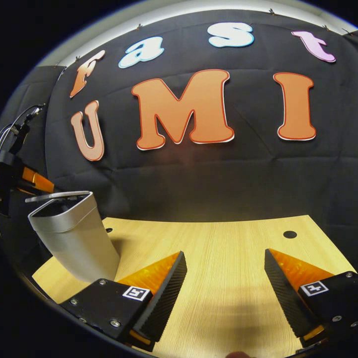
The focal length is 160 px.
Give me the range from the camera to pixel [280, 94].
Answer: 40.1 centimeters
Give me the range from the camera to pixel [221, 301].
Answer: 25.4 centimeters
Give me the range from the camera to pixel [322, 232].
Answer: 37.1 centimeters
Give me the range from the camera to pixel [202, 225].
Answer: 62.9 centimeters
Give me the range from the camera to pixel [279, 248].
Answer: 38.8 centimeters
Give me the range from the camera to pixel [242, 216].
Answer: 59.4 centimeters
